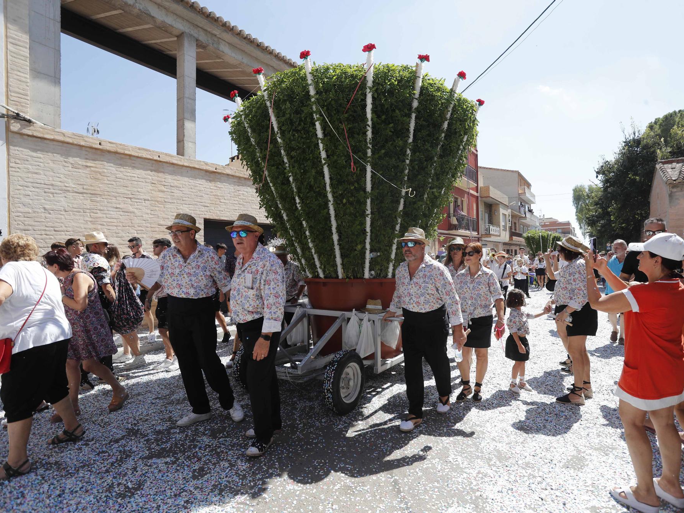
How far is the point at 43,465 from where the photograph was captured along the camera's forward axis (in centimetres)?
313

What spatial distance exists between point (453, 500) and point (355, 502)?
0.66 metres

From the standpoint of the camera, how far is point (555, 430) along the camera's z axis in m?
3.71

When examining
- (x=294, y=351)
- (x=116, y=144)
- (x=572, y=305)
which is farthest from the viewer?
(x=116, y=144)

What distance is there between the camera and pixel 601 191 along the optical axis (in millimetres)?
24587

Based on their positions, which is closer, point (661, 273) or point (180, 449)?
point (661, 273)

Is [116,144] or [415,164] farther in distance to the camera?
[116,144]

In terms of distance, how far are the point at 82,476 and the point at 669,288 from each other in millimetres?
4221

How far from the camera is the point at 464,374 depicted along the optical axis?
4577mm

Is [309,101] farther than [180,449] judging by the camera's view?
Yes

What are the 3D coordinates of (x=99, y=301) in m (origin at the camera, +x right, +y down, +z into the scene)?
(-2.62, 0.48, 4.27)

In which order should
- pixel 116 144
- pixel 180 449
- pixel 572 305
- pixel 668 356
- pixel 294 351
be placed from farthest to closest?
pixel 116 144 → pixel 294 351 → pixel 572 305 → pixel 180 449 → pixel 668 356

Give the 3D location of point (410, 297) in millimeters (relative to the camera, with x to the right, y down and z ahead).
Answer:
(676, 404, 3890)

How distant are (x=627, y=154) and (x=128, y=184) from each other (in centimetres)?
2506

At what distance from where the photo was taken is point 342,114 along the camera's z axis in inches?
176

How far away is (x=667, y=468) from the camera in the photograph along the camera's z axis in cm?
254

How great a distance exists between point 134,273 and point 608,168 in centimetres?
2636

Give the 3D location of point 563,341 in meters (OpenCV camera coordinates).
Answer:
(2.62, 1.00, 4.68)

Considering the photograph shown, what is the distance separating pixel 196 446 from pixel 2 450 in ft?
5.43

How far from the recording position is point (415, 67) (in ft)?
15.5

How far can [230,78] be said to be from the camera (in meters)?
12.4

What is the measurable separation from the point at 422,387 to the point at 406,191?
7.33 ft

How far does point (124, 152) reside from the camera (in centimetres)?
861
